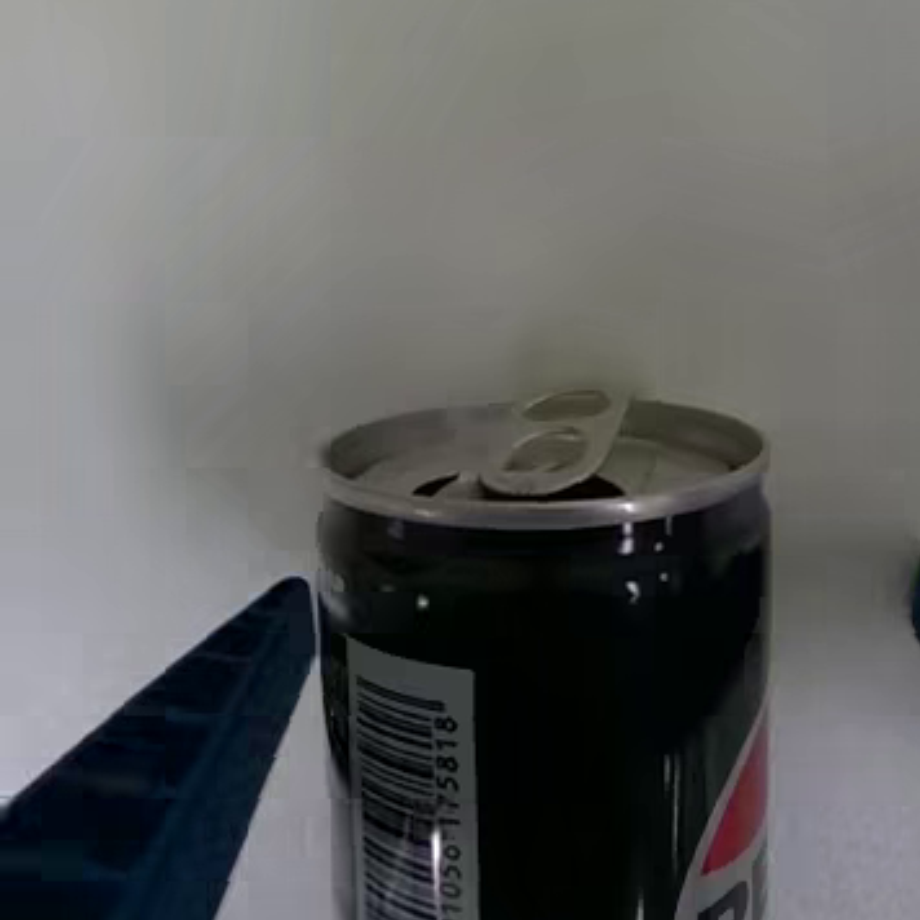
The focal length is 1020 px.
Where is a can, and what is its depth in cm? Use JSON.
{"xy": [541, 768], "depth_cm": 9.6}
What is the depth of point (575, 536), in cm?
9.4
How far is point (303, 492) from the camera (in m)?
0.152
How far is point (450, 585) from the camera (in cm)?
9.5
